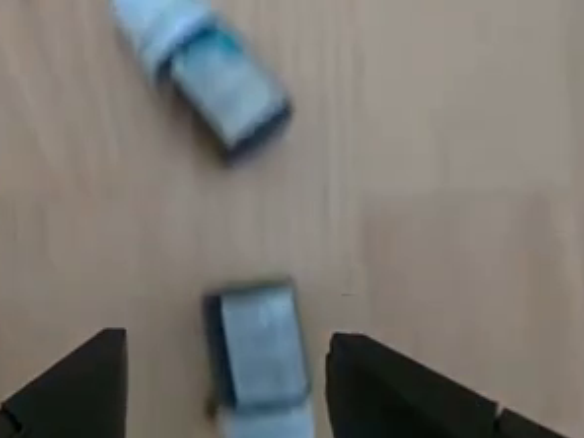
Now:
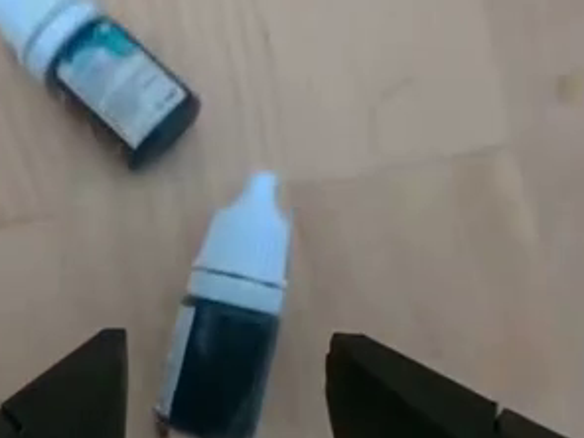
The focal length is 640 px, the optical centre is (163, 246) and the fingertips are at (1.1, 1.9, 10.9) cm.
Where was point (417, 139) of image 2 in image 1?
[482, 172]
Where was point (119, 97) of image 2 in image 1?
[224, 98]
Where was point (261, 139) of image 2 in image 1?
[342, 152]
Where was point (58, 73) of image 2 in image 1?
[171, 69]
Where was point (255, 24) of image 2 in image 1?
[349, 50]
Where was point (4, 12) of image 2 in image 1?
[128, 6]
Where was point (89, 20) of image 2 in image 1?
[206, 24]
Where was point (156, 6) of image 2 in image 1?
[261, 20]
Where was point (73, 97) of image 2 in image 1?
[181, 92]
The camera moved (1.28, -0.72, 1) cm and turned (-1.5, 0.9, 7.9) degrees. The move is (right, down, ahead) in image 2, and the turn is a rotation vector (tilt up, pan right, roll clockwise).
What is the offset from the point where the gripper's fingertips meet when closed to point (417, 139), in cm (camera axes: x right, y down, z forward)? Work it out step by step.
Match in image 1: (482, 172)
Lens distortion: small
With the camera's turn undone = (482, 172) rotated by (1.5, -0.9, -7.9) degrees = (457, 113)
Disparity in x = 457 − 417 = 40 px
Pixels from centre = 457 − 163 = 294 px
Depth = (focal length × move right − pixels from centre × move ahead) ÷ disparity = (640 × 1.28 − 294 × 1) ÷ 40 = (819.2 − 294) ÷ 40 = 525.2 ÷ 40 = 13.1 cm
Right of the camera = (x − centre x) × depth ÷ focal length = (417 − 163) × 13.1 ÷ 640 = 5.2 cm
Down from the camera = (y − centre y) × depth ÷ focal length = (139 − 246) × 13.1 ÷ 640 = -2.2 cm
Offset = (right, down, depth) − fingertips = (5.2, -2.2, 13.1) − (1.1, 1.9, 10.9) = (4.1, -4.1, 2.2) cm
Between the fingers? no
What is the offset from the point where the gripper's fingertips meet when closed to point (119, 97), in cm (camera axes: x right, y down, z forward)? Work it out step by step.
Match in image 1: (224, 98)
Lens distortion: small
With the camera's turn undone = (224, 98) rotated by (1.5, -0.9, -7.9) degrees = (192, 74)
Disparity in x = 192 − 119 = 73 px
Pixels from centre = 192 − 163 = 29 px
Depth = (focal length × move right − pixels from centre × move ahead) ÷ disparity = (640 × 1.28 − 29 × 1) ÷ 73 = (819.2 − 29) ÷ 73 = 790.2 ÷ 73 = 10.8 cm
Right of the camera = (x − centre x) × depth ÷ focal length = (119 − 163) × 10.8 ÷ 640 = -0.7 cm
Down from the camera = (y − centre y) × depth ÷ focal length = (97 − 246) × 10.8 ÷ 640 = -2.5 cm
Offset = (right, down, depth) − fingertips = (-0.7, -2.5, 10.8) − (1.1, 1.9, 10.9) = (-1.8, -4.4, -0.1) cm
Between the fingers? no
